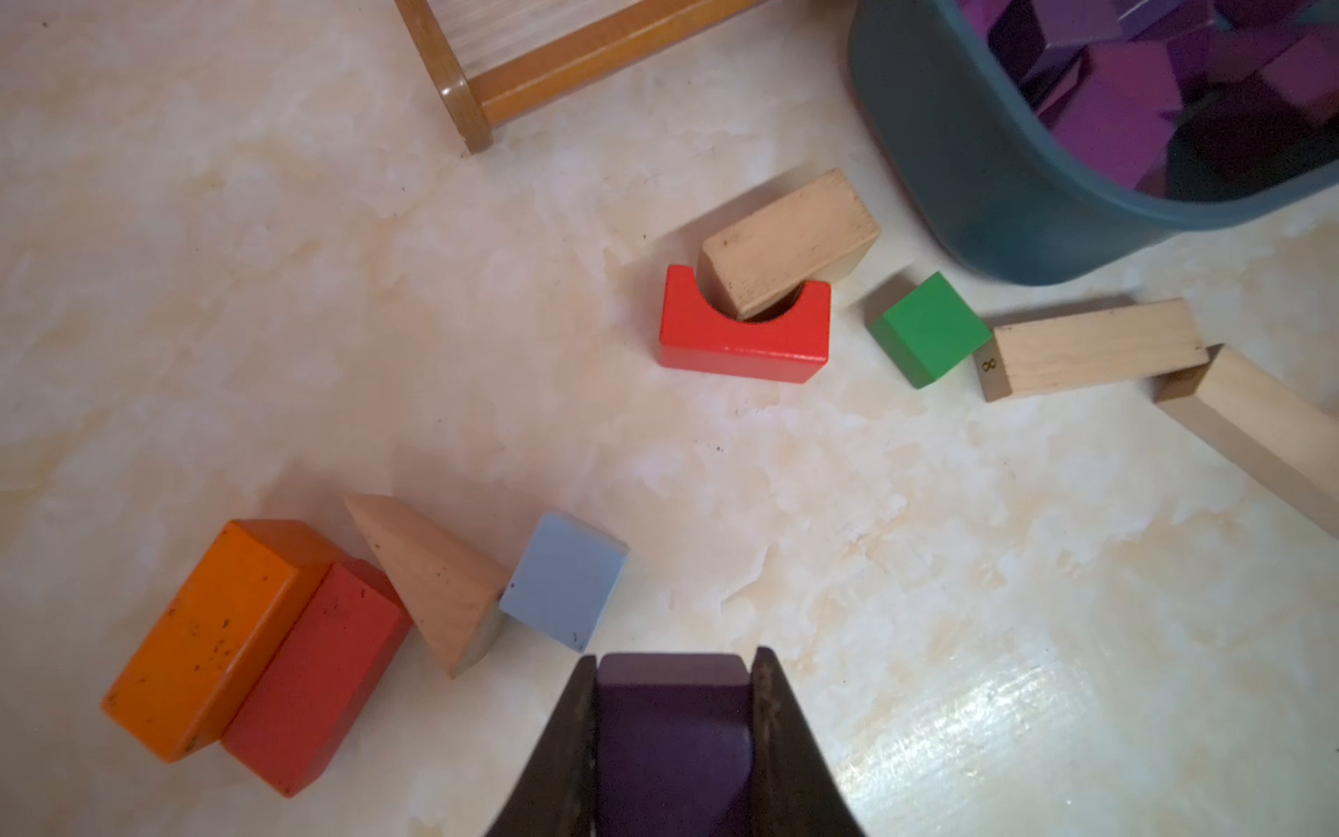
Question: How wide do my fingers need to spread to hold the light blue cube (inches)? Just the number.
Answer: 1.1

